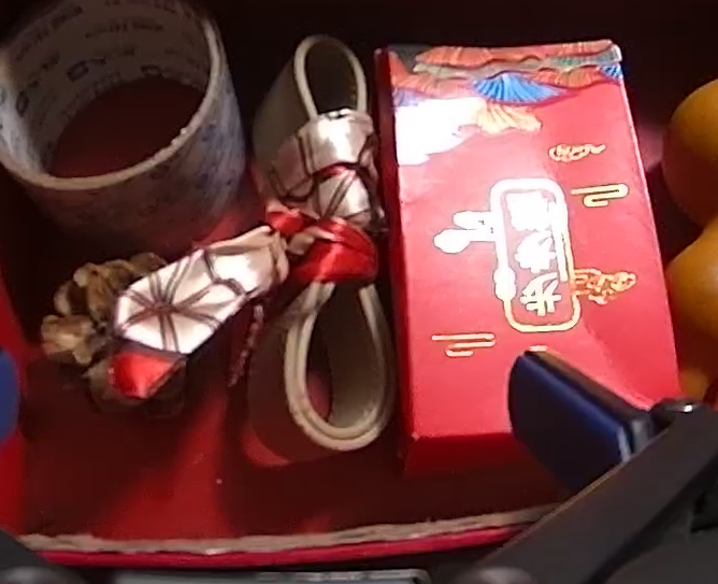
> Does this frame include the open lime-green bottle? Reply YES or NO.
NO
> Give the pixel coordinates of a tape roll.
(111, 113)
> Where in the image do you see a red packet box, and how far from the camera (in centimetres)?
(523, 230), 23.7 centimeters
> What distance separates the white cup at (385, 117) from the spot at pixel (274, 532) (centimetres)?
no white cup visible
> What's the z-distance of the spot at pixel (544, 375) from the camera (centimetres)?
13.3
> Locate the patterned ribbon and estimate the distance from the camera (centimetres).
(234, 284), 21.0 centimeters
